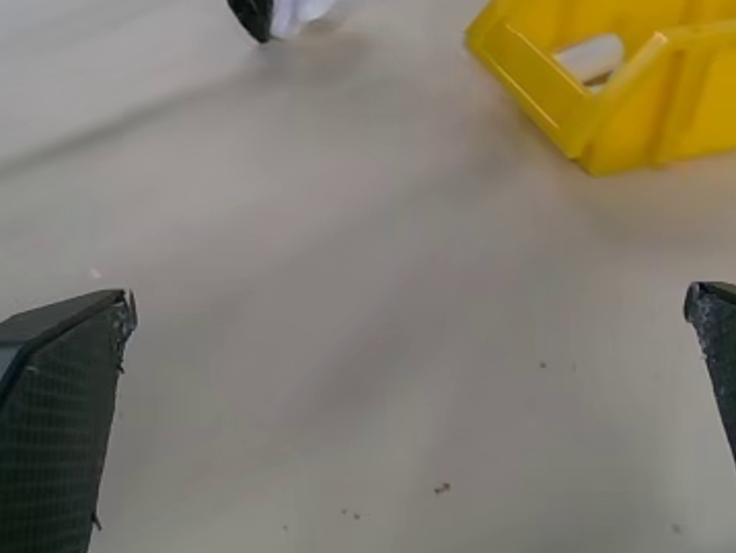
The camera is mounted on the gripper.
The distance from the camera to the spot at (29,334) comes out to 78mm.
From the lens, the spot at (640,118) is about 373mm away.
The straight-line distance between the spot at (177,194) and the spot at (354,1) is 230mm.
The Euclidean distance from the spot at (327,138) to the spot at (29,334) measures 344mm.
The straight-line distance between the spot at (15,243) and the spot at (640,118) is 285mm.
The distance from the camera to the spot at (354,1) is 538mm.
